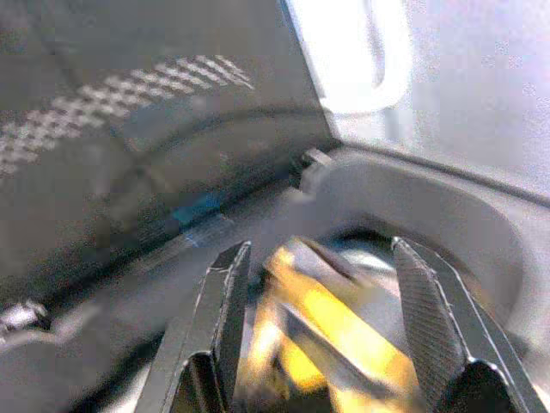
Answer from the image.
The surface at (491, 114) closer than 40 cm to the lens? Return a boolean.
False
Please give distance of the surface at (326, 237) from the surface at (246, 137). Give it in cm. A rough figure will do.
16 cm
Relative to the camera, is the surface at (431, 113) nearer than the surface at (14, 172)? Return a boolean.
False
